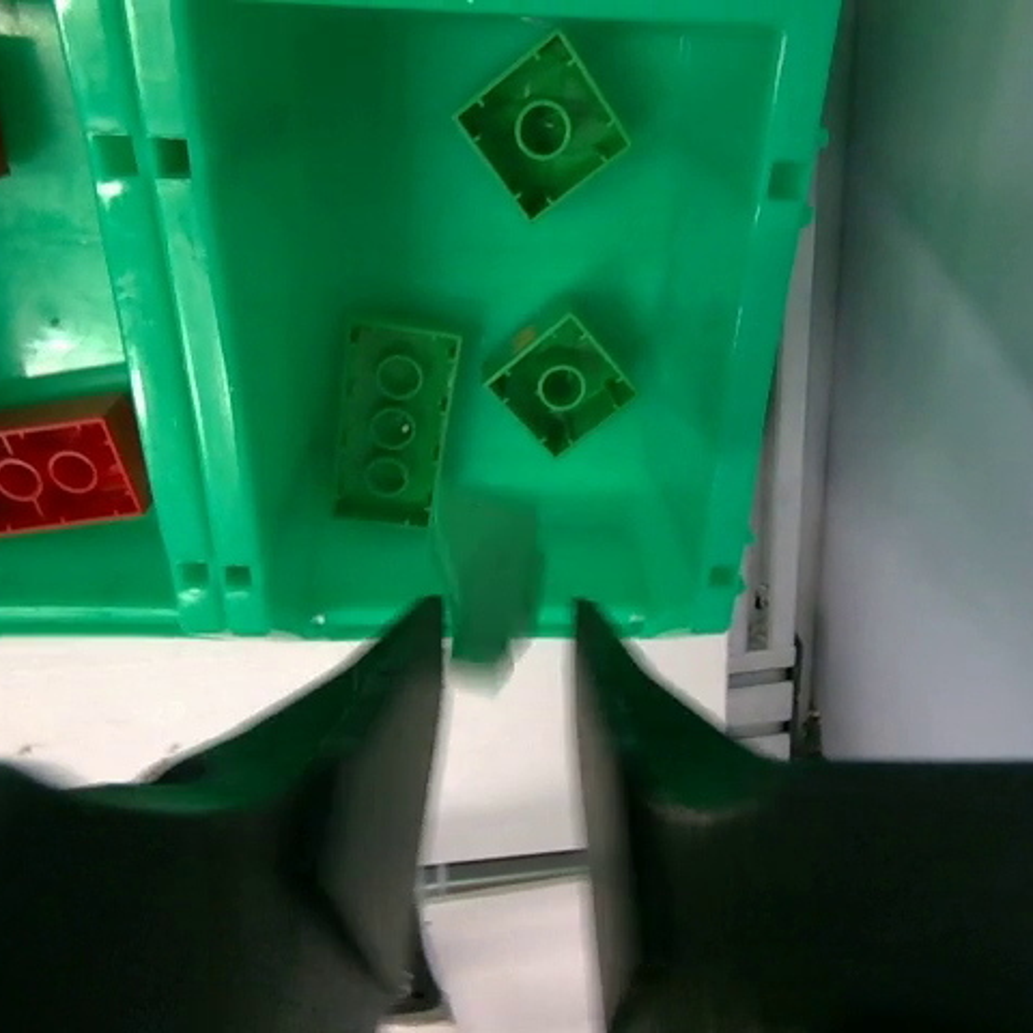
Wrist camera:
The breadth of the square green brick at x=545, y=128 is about 3.1 cm.
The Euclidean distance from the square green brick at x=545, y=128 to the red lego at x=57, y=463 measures 16.2 cm.
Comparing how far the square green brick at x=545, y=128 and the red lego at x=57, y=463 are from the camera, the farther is the red lego.
